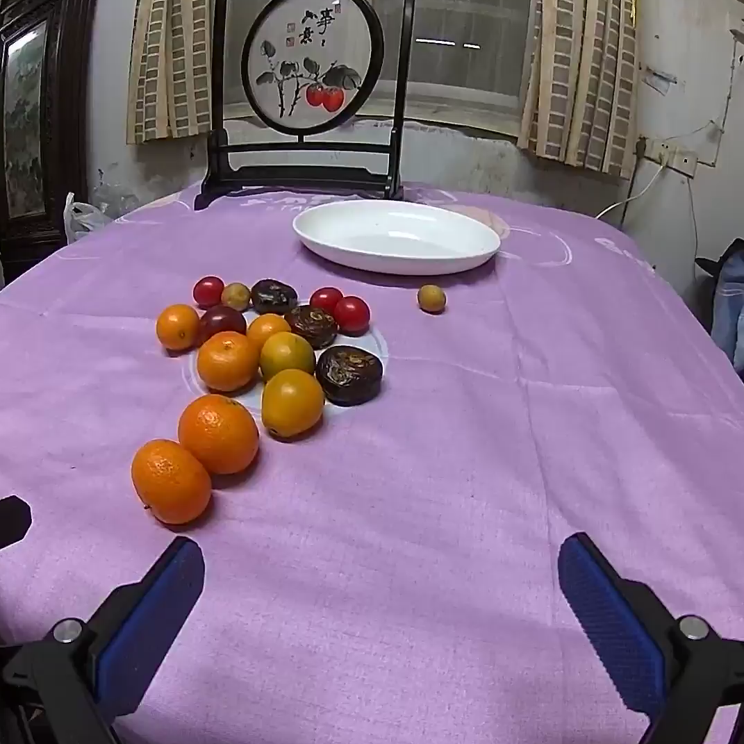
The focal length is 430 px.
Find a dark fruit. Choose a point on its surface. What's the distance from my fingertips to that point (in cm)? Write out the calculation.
Where the fingertips would meet: at (387, 535), depth: about 12.9 cm
Dark fruit: at (351, 375), depth: about 26.8 cm
Ahead = object depth - fingertip depth = 26.8 - 12.9 = 13.9 cm
Right of the fingertips: about -2.1 cm
Down from the fingertips: about -6.3 cm
Distance = sqrt(ahead^2 + right^2 + down^2) = sqrt(13.9^2 + (-2.1)^2 + (-6.3)^2) = 15.4 cm
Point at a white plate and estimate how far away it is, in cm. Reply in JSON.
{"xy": [367, 234], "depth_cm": 53.6}
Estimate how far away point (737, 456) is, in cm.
25.0
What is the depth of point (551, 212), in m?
0.679
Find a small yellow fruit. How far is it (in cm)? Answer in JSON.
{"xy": [432, 300], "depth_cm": 37.2}
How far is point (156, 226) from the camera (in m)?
0.537
